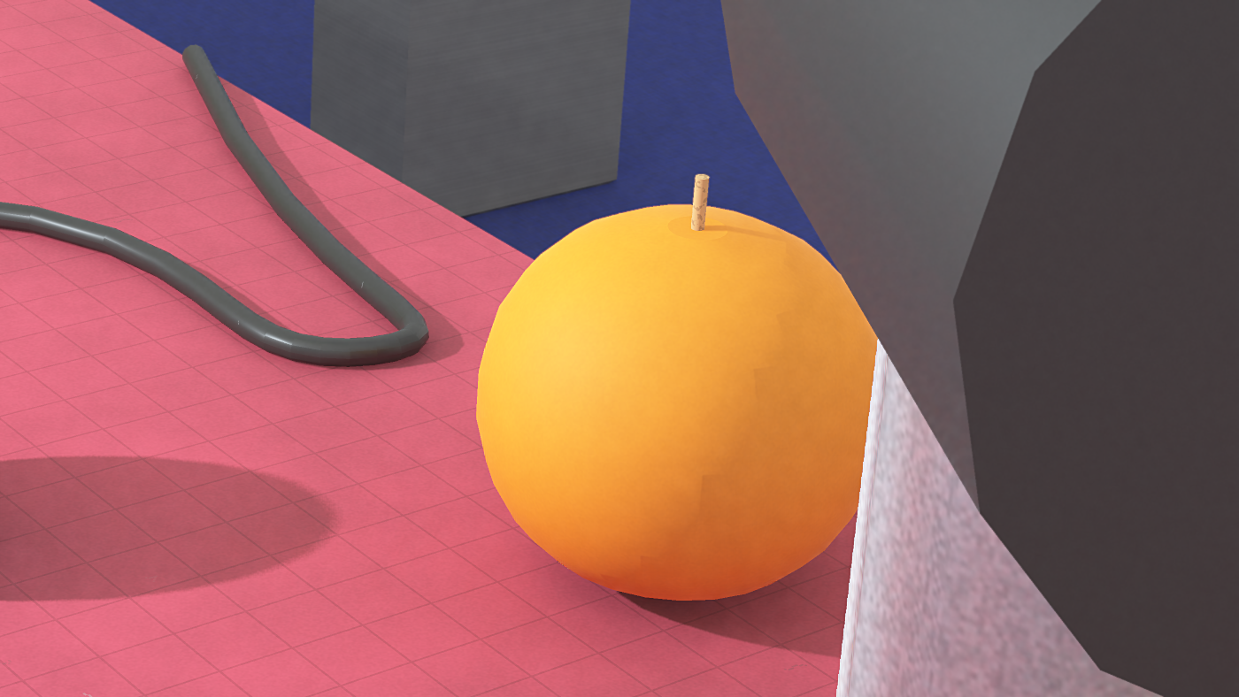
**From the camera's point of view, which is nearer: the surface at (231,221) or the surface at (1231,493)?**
surface at (1231,493)

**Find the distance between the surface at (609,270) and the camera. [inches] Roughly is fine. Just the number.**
23

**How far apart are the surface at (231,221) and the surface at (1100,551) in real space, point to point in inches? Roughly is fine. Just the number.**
19

